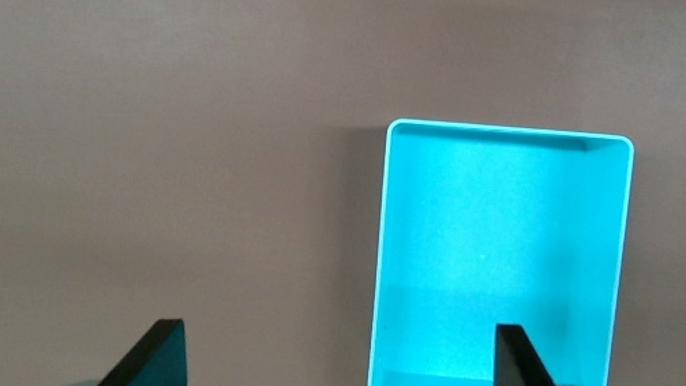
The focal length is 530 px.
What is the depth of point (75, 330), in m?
0.644
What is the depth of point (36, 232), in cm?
63.6
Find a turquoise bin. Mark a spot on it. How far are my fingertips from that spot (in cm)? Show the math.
Where the fingertips would meet: pixel (344, 333), depth: about 16.4 cm
Turquoise bin: pixel (502, 231), depth: about 61.7 cm
Ahead = object depth - fingertip depth = 61.7 - 16.4 = 45.3 cm
Right of the fingertips: about 15.4 cm
Down from the fingertips: about 4.5 cm
Total distance = sqrt(ahead^2 + right^2 + down^2) = sqrt(45.3^2 + 15.4^2 + 4.5^2) = 48.1 cm
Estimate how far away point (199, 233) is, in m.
0.629
